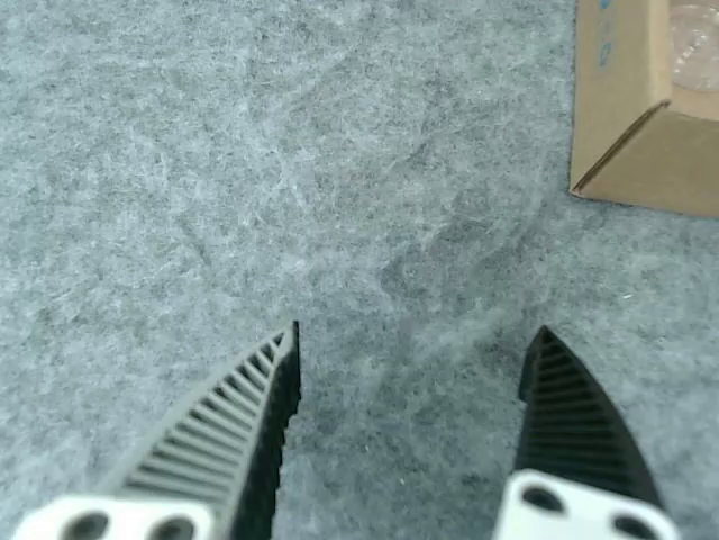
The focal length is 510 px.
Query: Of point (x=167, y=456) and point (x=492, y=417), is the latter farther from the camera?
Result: Yep
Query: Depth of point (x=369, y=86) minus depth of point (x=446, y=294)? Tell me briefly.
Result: 2.4 centimeters, approximately.
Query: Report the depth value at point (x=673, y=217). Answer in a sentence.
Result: Point (x=673, y=217) sits about 16.6 centimeters away.
